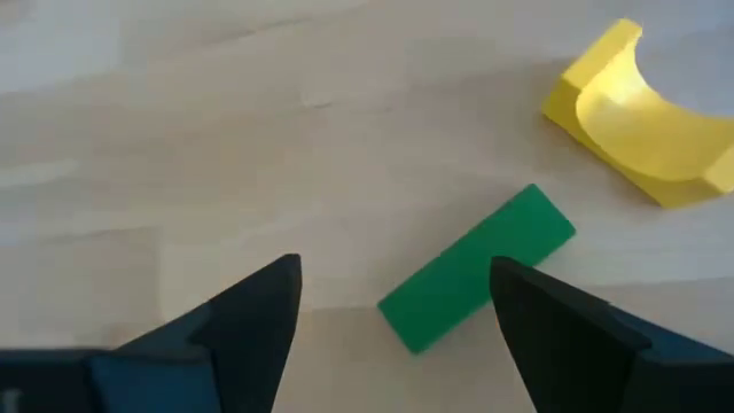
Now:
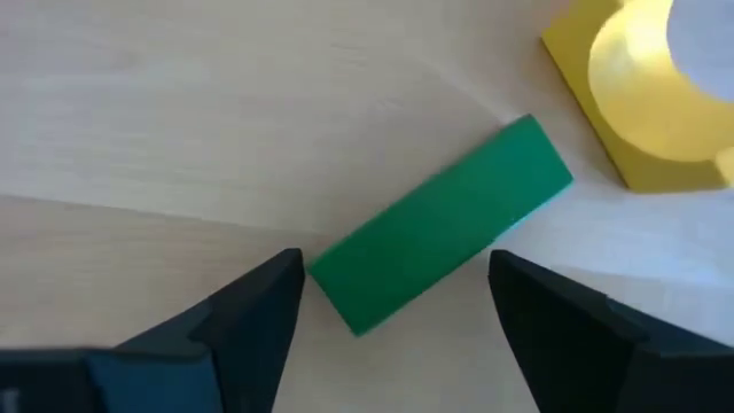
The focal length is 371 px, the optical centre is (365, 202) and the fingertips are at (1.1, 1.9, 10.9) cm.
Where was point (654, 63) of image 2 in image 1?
[639, 103]
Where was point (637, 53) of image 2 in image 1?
[622, 99]
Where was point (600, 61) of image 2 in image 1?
[590, 116]
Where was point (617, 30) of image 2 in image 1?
[595, 91]
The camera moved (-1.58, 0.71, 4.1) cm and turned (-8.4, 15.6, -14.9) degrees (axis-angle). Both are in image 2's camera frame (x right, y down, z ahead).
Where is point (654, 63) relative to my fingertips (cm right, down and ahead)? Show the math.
In image 1: (639, 103)
Lens distortion: small
Corrected for the turn = (639, 103) rotated by (8.4, -15.6, 14.9) degrees = (533, 117)
Shift in x = 533 - 654 = -121 px
Pixels from centre = 533 - 365 = 168 px
Depth = (focal length * move right - pixels from centre * move ahead) / shift = (371 * (-1.58) - 168 * 4.1) / (-121) = (-586.18 - 688.8) / (-121) = -1274.98 / (-121) = 10.5 cm
Right of the camera = (x - centre x) * depth / focal length = (654 - 365) * 10.5 / 371 = 8.2 cm
Down from the camera = (y - centre y) * depth / focal length = (63 - 202) * 10.5 / 371 = -3.9 cm
From the fingertips = (right, down, depth) - fingertips = (8.2, -3.9, 10.5) - (1.1, 1.9, 10.9) = (7.1, -5.8, -0.4) cm
Between the fingers? no
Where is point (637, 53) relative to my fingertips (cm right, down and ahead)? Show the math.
In image 1: (622, 99)
Lens distortion: small
Corrected for the turn = (622, 99) rotated by (8.4, -15.6, 14.9) degrees = (522, 109)
Shift in x = 522 - 637 = -115 px
Pixels from centre = 522 - 365 = 157 px
Depth = (focal length * move right - pixels from centre * move ahead) / shift = (371 * (-1.58) - 157 * 4.1) / (-115) = (-586.18 - 643.7) / (-115) = -1229.88 / (-115) = 10.7 cm
Right of the camera: about 8.0 cm
Down from the camera: about -4.4 cm
From the fingertips = (right, down, depth) - fingertips = (8.0, -4.4, 10.7) - (1.1, 1.9, 10.9) = (6.9, -6.3, -0.2) cm
Between the fingers? no
